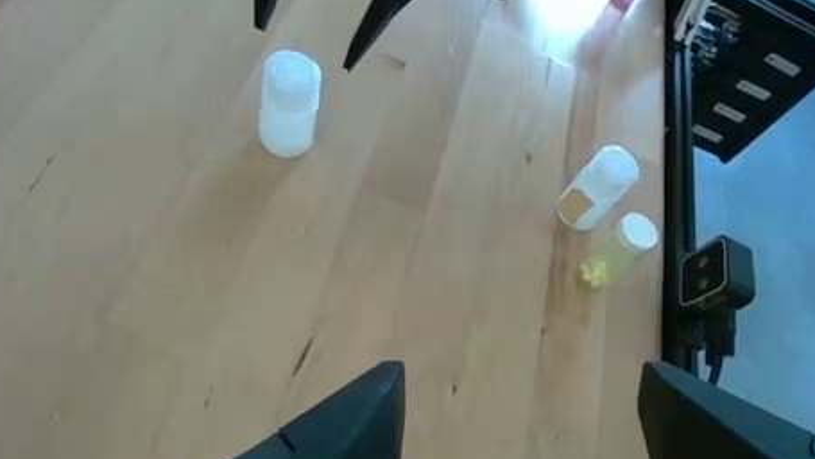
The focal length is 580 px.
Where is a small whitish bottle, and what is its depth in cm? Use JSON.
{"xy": [611, 260], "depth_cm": 39.1}
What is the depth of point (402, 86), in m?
0.435
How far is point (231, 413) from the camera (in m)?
0.296
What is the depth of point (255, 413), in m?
0.299
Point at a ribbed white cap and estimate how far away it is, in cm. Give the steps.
Position in the image: (292, 74)
Opposite edges: (292, 51), (292, 110)
Size in pixels = 110 - 51 = 59 px
Real size ~ 3.3 cm
Distance from the camera = focal length * real size / size in pixels = 580 * 3.3 / 59 = 32.4 cm
